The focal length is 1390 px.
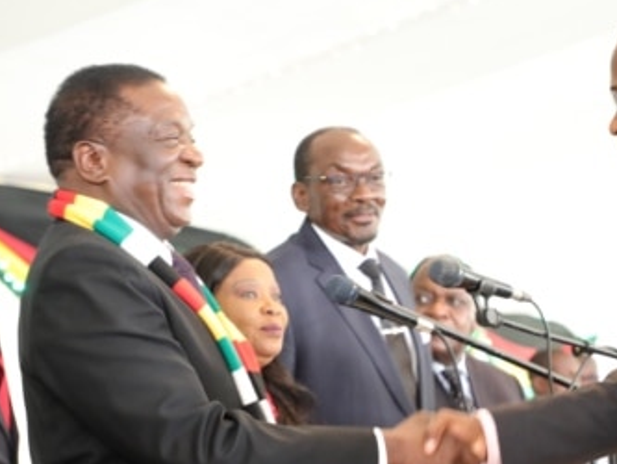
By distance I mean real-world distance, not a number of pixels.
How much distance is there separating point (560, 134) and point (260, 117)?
2.14m

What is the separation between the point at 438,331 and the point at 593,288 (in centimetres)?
623

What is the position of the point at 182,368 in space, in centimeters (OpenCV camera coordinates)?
(-29, 32, 321)

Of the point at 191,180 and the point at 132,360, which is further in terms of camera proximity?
the point at 191,180

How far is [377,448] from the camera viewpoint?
327 centimetres

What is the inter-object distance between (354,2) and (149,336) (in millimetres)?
3730

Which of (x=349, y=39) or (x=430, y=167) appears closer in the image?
(x=349, y=39)

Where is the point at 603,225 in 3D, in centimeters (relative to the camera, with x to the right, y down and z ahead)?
(206, -5, 965)

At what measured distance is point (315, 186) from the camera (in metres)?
5.47

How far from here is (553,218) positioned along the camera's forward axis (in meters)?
9.39

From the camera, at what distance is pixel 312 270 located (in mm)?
5116

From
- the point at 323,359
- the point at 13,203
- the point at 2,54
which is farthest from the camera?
the point at 13,203

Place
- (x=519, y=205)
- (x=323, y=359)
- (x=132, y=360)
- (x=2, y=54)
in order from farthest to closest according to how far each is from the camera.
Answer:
(x=519, y=205), (x=2, y=54), (x=323, y=359), (x=132, y=360)

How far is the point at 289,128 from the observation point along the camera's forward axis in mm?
7715

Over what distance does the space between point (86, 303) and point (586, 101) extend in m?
5.51

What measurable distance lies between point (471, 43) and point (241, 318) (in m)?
3.05

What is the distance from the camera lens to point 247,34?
6.70 m

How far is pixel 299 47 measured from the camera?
22.8 ft

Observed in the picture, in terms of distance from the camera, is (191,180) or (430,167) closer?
(191,180)

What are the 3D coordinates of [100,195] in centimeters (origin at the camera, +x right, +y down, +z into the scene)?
(-54, -9, 364)

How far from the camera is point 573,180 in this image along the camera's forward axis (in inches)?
360

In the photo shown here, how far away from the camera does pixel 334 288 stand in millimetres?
3860

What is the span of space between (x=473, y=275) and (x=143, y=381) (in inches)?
48.5
